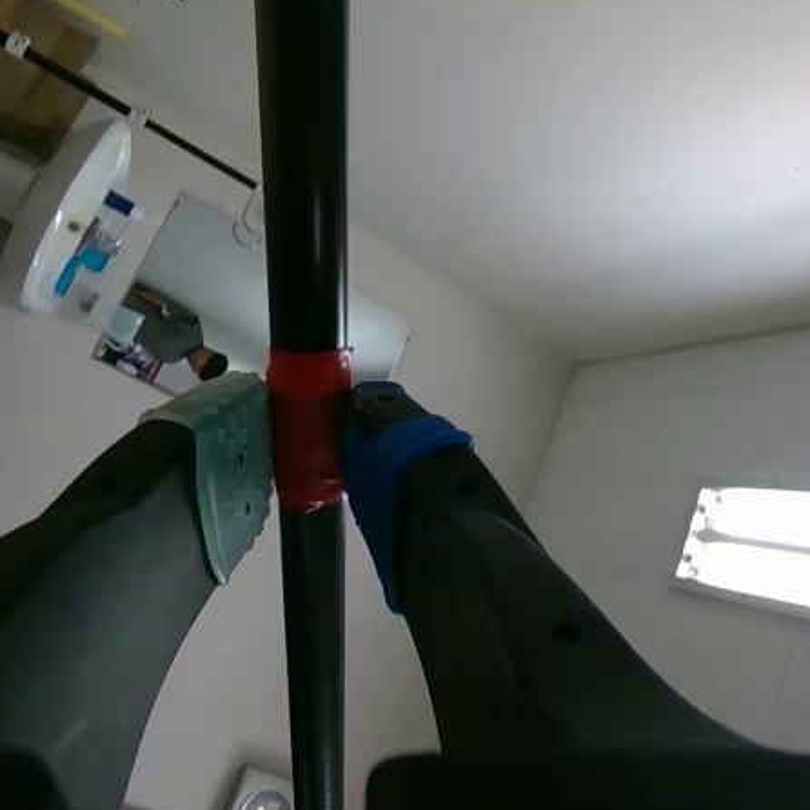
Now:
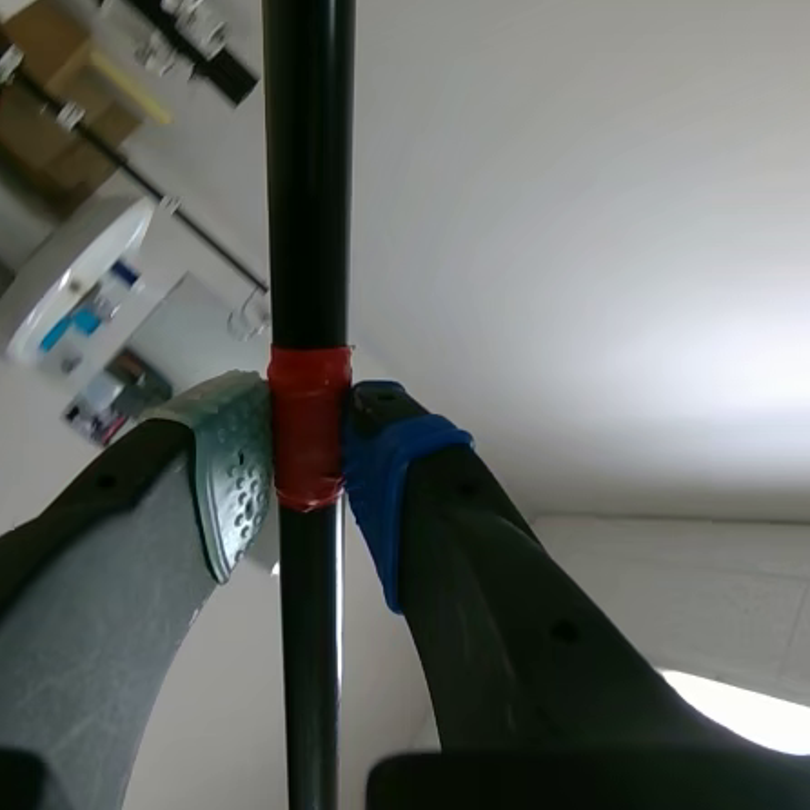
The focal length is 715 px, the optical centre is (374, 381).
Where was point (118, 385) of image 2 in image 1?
[139, 317]
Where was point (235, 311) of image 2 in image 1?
[237, 220]
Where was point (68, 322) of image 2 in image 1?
[76, 263]
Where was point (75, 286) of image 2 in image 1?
[73, 225]
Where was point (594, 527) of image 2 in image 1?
[634, 369]
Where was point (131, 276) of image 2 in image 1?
[127, 205]
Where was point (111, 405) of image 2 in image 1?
[135, 339]
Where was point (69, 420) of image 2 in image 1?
[108, 362]
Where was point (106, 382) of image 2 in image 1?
[126, 316]
